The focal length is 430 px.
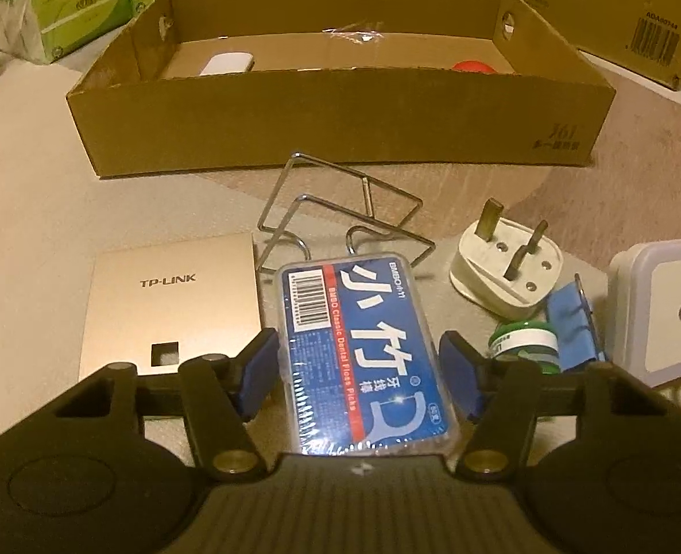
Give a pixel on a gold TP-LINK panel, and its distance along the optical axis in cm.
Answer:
[172,307], 18.2 cm

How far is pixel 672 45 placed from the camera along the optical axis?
317 mm

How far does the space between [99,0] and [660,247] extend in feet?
1.883

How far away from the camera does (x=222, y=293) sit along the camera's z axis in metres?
0.187

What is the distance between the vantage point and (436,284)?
0.667 ft

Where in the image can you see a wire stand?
(368, 197)

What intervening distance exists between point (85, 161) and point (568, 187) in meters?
0.333

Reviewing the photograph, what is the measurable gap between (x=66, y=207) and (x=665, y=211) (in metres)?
0.406

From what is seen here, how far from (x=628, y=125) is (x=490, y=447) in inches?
14.30

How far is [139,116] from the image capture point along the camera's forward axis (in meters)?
0.210

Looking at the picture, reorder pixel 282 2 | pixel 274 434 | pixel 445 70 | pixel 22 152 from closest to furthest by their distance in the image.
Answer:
pixel 274 434, pixel 445 70, pixel 22 152, pixel 282 2

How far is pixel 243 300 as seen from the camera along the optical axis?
0.608 feet

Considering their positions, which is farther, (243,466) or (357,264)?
(357,264)

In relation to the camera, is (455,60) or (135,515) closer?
(135,515)

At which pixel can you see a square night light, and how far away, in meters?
(666, 313), 0.145 meters

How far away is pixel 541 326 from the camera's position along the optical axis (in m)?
0.158

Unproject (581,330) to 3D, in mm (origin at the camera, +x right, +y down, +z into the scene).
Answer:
(106, 26, 168)

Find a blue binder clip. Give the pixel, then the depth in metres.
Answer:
(574, 324), 0.171 metres

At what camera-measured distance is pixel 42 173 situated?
25.2 cm

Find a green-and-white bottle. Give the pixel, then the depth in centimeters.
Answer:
[522, 345], 15.3 centimeters

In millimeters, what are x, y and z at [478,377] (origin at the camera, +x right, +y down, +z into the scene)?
(35, 26, 104)

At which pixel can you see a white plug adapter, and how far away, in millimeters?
(511, 273), 179 millimeters

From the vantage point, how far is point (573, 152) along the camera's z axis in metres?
0.249
